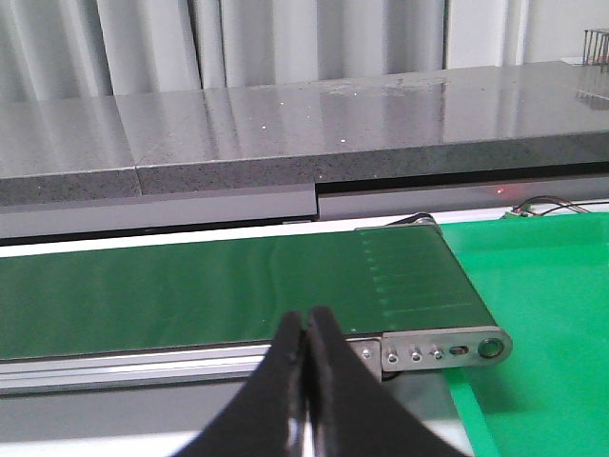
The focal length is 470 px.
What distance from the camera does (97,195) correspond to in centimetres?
59.9

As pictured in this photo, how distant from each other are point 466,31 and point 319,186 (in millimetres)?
721

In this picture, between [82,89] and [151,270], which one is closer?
[151,270]

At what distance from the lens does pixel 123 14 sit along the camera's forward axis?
44.44 inches

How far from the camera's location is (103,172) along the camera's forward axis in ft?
1.921

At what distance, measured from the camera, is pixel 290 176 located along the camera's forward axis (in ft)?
1.938

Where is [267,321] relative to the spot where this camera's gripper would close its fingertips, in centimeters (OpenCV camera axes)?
(-2.6, 3.9, 20.4)

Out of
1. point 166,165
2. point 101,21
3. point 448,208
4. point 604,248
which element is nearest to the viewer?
point 604,248

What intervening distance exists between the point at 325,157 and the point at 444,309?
0.305 m

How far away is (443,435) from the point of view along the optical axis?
1.017 ft

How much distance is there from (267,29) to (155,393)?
3.310 ft

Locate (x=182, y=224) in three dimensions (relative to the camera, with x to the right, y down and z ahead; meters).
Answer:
(-0.160, 0.009, 0.630)

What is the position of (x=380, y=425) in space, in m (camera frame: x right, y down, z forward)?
(0.011, 0.030, 0.067)

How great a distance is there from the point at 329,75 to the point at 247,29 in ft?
0.749

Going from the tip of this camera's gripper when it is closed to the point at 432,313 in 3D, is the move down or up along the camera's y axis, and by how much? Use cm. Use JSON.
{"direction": "down", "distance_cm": 3.2}

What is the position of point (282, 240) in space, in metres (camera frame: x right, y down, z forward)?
(-0.018, 0.021, 0.426)

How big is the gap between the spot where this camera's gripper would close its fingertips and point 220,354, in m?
0.202

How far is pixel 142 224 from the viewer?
0.626 meters

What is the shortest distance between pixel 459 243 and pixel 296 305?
0.248 m

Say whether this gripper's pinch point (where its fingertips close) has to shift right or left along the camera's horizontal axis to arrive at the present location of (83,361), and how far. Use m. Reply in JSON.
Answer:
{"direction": "left", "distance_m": 0.143}

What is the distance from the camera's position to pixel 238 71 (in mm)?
1174

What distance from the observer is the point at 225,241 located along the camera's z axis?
1.416 ft

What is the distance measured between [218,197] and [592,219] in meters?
0.432

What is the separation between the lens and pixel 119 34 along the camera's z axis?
1145 mm

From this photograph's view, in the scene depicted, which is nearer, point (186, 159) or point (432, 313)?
point (432, 313)

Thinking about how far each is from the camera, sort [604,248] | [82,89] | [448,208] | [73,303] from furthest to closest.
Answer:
1. [82,89]
2. [448,208]
3. [604,248]
4. [73,303]
